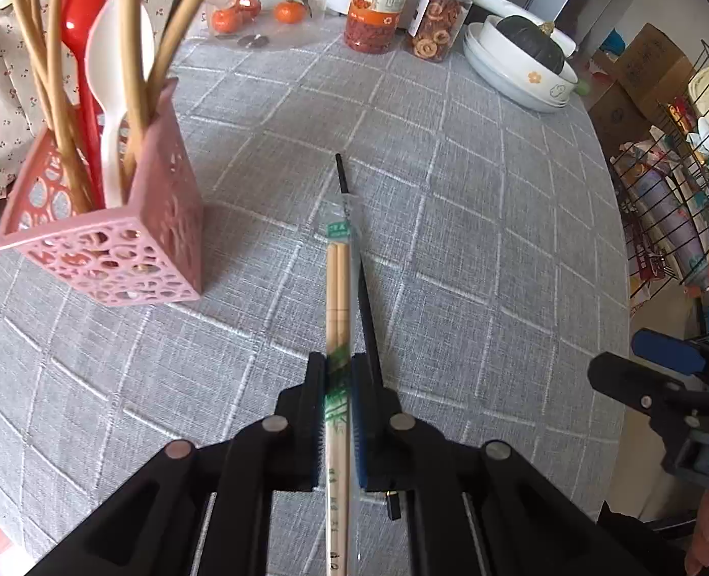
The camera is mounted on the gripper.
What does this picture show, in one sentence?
A black gripper is positioned at a packaged pair of chopsticks on a cloth-covered table, with a pink utensil holder on the left and jars and dishes at the back.
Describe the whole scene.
A black two-fingered gripper is over a table covered with a grey checked cloth, at a wrapped pair of wooden chopsticks with a thin black stick beside it. A pink perforated holder with utensils stands on the left, and jars, small orange items and white dishes sit at the far edge. On the right, beyond the table, are a wire rack and cardboard boxes.
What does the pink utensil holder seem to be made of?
Plastic
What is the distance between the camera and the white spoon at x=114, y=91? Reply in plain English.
Along the camera's viewing axis, the white spoon at x=114, y=91 is 3 in out.
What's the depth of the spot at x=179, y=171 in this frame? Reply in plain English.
In this image, the depth of the spot at x=179, y=171 is roughly 5 in.
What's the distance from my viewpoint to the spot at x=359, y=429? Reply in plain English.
The spot at x=359, y=429 sits 3 in from the camera.
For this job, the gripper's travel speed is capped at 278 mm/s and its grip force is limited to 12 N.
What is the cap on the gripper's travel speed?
278 mm/s
